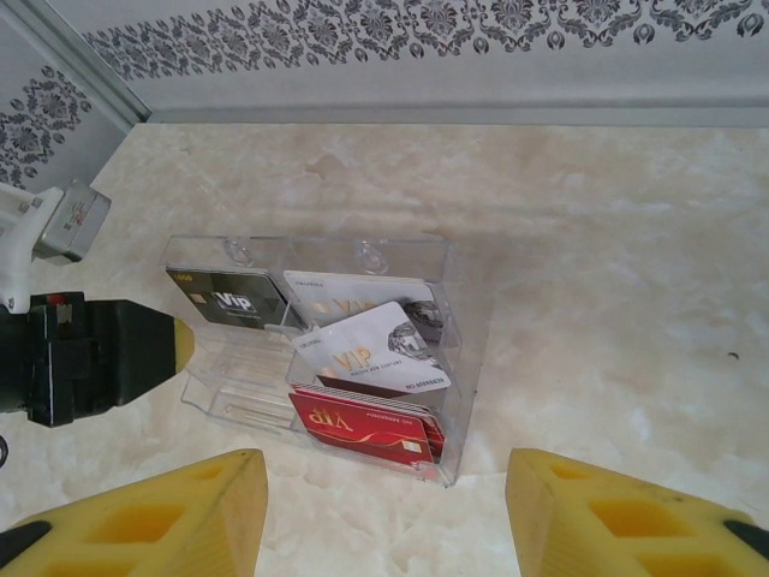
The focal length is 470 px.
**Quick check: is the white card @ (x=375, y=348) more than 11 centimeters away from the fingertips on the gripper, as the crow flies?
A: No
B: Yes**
B

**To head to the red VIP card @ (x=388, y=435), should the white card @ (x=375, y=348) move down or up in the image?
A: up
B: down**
B

